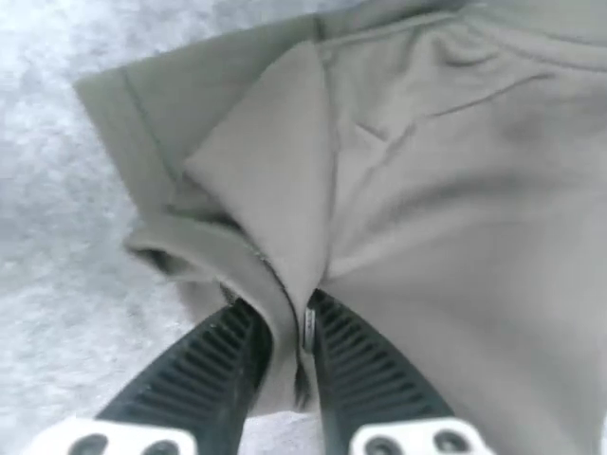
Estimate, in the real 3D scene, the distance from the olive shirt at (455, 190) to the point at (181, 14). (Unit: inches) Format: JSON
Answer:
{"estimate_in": 4.6}
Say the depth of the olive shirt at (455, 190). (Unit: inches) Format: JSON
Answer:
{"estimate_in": 6.5}
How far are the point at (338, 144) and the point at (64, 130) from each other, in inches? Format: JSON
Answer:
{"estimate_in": 3.9}
